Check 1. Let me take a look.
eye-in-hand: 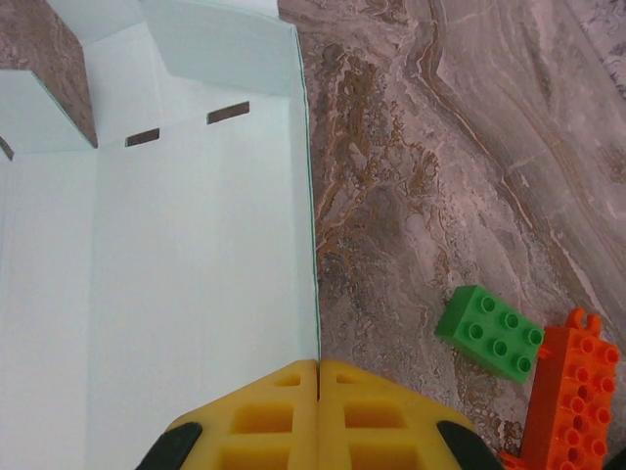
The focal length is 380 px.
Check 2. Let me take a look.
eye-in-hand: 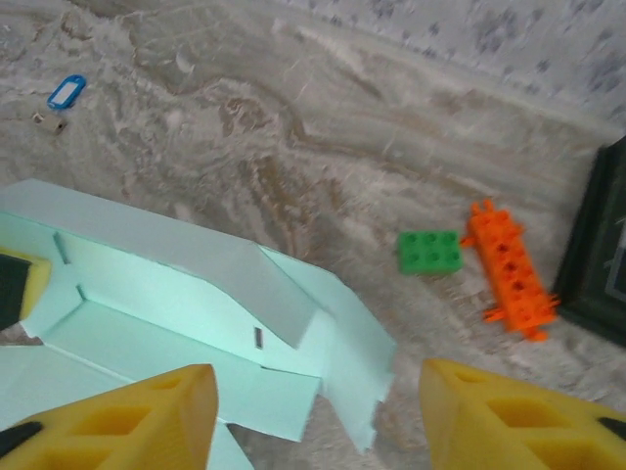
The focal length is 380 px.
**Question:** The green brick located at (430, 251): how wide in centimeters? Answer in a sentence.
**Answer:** The green brick located at (430, 251) is roughly 3.5 cm across.

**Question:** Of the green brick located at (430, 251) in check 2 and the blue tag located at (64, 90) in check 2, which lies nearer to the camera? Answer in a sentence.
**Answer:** Measured from the camera, the closer of the green brick located at (430, 251) in check 2 and the blue tag located at (64, 90) in check 2 is the green brick.

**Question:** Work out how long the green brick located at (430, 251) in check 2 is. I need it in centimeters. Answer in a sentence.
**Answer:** In real life, the green brick located at (430, 251) in check 2 is about 5.1 cm long.

